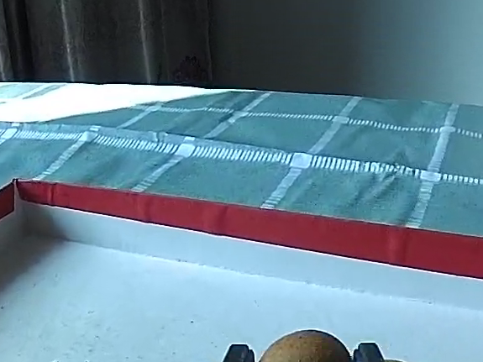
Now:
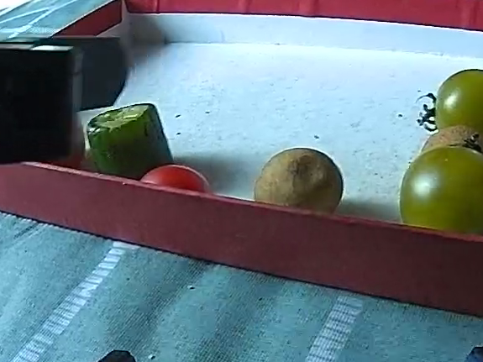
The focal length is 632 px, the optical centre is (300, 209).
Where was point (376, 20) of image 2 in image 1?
[290, 246]
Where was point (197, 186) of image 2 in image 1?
out of view
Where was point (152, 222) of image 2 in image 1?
out of view
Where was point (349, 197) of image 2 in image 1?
out of view
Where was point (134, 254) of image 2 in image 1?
out of view
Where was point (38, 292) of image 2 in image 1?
out of view
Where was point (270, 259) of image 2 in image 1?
out of view
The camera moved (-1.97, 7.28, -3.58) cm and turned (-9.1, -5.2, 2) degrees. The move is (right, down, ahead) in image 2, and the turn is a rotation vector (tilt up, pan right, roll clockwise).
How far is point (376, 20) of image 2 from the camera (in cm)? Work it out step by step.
Same point in image 1: (290, 246)
Lens distortion: too large to triangulate
Estimated depth ≈ 33.2 cm
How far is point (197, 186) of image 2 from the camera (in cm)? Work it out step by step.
Same point in image 1: out of view, so can't triangulate
Estimated depth ≈ 21.4 cm
